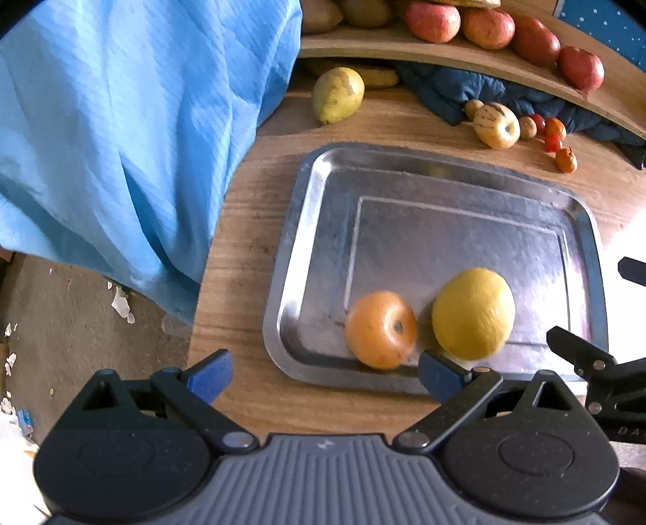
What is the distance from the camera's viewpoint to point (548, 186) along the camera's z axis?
0.226m

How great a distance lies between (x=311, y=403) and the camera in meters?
0.192

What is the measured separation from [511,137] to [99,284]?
1.413 metres

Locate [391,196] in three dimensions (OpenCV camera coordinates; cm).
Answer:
(5.6, -7.0, 24.6)

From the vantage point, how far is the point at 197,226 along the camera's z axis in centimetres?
25.3

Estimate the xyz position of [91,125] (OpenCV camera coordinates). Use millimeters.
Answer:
(-160, -104, 136)

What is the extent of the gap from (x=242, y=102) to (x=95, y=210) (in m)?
0.174

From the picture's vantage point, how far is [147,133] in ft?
0.627

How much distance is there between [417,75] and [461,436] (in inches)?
13.86

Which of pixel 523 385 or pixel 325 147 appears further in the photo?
pixel 325 147

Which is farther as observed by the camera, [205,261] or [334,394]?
[205,261]

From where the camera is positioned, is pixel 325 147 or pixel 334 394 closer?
pixel 334 394

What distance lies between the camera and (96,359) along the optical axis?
931 millimetres

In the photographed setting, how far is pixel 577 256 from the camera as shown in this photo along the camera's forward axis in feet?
0.693

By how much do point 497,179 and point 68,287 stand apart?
1.630 m

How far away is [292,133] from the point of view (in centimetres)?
28.5

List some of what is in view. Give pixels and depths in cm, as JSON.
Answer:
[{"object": "metal tray", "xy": [291, 250], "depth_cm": 21.9}]

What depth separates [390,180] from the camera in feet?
0.825
